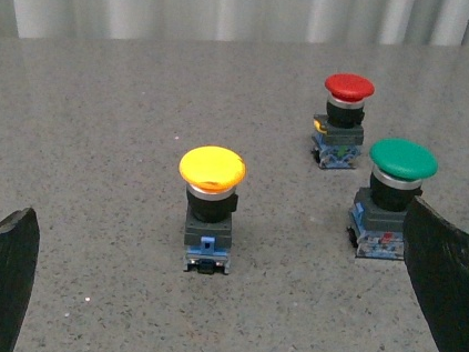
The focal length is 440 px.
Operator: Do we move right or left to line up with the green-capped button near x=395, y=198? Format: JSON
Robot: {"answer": "right"}
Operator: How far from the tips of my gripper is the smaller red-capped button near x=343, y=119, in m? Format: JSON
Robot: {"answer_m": 0.294}
